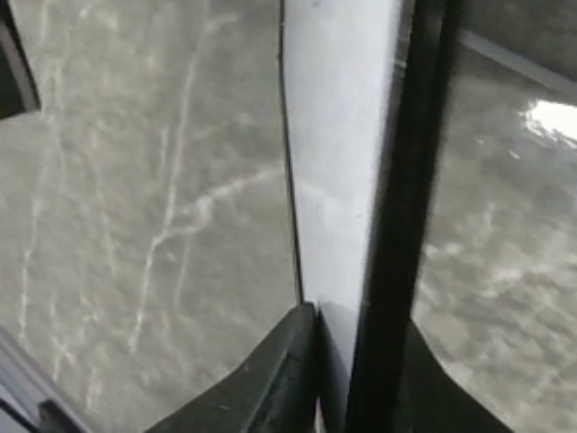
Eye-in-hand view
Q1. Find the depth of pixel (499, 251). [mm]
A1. Approx. 263 mm.

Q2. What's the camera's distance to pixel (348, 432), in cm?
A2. Approx. 10.6 cm.

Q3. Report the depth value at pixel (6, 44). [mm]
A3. Approx. 290 mm.

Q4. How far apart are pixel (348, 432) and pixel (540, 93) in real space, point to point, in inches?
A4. Approx. 6.3 in.

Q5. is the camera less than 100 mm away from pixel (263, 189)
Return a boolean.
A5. False

